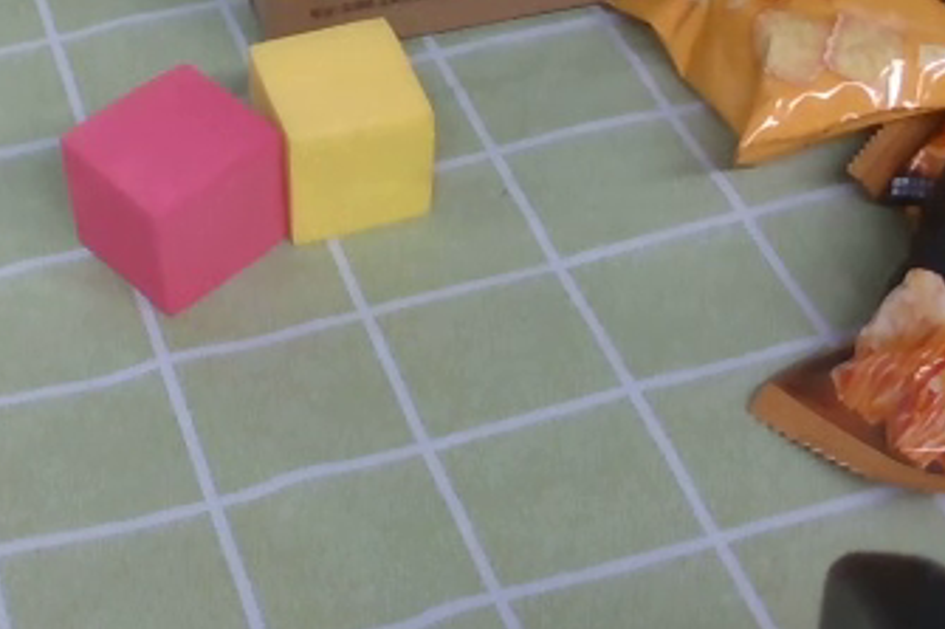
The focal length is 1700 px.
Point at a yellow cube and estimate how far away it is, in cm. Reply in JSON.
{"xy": [339, 88], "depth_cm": 40.8}
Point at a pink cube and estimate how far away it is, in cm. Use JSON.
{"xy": [179, 173], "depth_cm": 38.9}
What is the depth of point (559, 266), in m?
0.417
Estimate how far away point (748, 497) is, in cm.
36.9
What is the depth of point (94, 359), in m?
0.400
